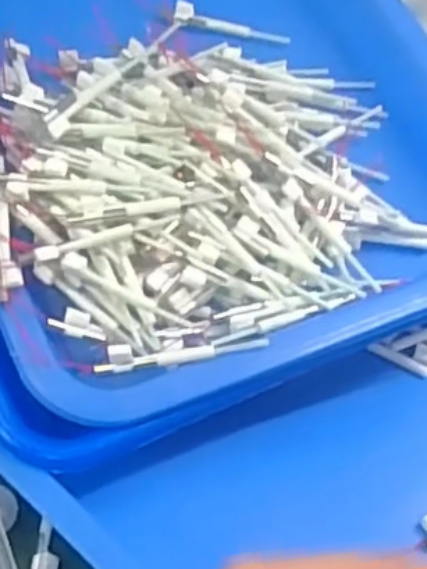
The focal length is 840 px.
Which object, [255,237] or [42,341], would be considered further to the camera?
[255,237]

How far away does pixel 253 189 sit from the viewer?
1.120ft

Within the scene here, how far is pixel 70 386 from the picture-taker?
0.988 ft

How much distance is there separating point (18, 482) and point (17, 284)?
0.240ft

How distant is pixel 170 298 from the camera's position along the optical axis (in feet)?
1.08

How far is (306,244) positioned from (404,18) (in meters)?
0.13

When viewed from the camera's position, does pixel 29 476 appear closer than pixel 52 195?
Yes

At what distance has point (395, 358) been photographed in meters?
0.39

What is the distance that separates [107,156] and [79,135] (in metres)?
0.01

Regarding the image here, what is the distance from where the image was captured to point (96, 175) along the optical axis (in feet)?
1.11

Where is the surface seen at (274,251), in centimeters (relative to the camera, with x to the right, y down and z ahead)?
(2.4, -1.3, 34.1)

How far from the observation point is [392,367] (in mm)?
386

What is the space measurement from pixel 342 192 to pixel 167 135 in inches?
3.02

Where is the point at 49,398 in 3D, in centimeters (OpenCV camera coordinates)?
(-5.9, 4.1, 29.7)

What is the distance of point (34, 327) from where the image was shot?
1.013ft

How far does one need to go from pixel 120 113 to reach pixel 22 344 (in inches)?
4.38

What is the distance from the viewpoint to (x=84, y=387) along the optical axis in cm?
30.3

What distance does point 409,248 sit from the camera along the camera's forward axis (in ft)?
1.21

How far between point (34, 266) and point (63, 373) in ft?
0.14

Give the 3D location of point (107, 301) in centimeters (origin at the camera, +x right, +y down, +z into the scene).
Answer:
(-4.0, 0.7, 31.9)

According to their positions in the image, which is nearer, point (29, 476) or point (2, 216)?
point (29, 476)
